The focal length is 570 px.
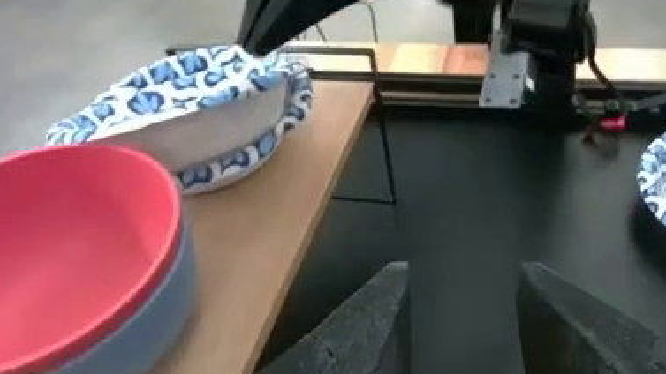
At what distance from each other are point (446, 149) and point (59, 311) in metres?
0.438

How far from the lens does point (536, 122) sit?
664 millimetres

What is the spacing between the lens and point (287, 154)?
18.27 inches

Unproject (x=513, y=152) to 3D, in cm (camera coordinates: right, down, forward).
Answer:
(20.7, -4.0, 63.6)

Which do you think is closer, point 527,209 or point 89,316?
point 89,316

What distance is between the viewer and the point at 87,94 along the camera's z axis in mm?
2689

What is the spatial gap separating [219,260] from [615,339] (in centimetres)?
34.3

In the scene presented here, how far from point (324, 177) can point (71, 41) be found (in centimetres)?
307.8

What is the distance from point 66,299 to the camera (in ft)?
1.172

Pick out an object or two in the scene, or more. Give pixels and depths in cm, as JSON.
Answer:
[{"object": "blue bowl", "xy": [154, 327], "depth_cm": 29.1}, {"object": "white blue-patterned bowl", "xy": [205, 120], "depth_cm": 37.2}]

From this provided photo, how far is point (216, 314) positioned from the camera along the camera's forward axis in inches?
14.19

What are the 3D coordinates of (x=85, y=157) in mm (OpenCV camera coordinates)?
(-139, -17, 349)

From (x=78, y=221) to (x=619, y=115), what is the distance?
56.2 centimetres

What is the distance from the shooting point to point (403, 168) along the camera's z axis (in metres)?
0.651

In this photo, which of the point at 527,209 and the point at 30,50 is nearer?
the point at 527,209

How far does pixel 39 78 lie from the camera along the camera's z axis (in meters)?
2.883

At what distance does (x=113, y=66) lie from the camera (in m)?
2.849

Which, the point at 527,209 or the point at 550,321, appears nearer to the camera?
the point at 550,321
